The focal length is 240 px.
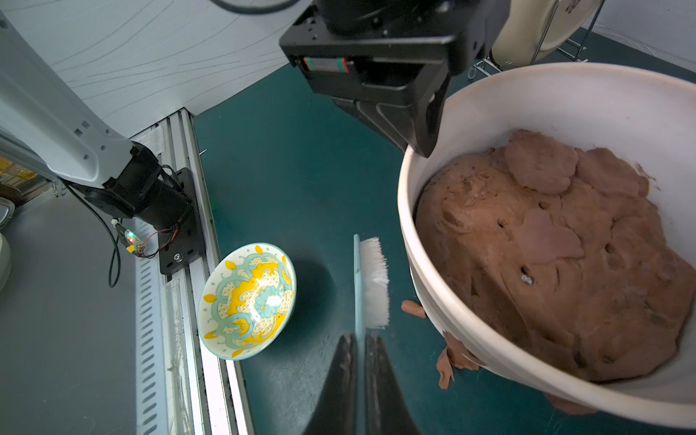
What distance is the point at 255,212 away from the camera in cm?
41.1

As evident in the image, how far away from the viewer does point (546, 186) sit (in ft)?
0.651

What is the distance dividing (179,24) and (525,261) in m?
0.688

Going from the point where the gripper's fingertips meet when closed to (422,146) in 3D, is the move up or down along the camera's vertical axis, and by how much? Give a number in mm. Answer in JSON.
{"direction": "up", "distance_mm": 92}

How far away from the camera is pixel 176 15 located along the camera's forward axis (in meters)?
0.480

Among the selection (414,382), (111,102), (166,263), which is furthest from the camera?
(111,102)

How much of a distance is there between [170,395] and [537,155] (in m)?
0.470

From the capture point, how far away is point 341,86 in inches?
5.44

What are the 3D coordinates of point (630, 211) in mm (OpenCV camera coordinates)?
(210, -2, 183)

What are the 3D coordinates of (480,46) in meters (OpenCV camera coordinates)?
(0.054, -0.066, 0.103)

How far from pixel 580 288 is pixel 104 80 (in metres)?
0.813

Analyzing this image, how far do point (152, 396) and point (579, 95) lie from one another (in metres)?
0.537

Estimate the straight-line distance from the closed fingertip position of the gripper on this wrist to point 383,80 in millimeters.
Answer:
117

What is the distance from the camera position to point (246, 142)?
504mm

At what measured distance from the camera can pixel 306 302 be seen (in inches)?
12.63

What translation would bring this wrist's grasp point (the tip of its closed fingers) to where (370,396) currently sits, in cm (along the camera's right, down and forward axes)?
(0.4, -0.7, -3.2)

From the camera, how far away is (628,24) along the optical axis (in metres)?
0.396

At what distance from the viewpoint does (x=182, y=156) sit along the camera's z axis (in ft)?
1.704

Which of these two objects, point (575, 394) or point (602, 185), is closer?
point (575, 394)

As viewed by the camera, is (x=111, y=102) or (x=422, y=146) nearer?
(x=422, y=146)

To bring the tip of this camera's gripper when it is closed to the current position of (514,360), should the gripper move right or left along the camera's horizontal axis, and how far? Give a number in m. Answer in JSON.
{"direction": "right", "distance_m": 0.071}

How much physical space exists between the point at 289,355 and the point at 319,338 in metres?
0.041

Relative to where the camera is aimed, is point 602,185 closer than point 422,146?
No

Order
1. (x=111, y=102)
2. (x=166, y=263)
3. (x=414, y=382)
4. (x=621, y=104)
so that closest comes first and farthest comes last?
(x=621, y=104), (x=414, y=382), (x=166, y=263), (x=111, y=102)

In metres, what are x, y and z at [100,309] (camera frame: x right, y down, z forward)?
(-0.395, 0.141, 0.383)

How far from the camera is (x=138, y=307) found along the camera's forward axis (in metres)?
0.371

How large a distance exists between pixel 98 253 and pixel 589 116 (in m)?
0.711
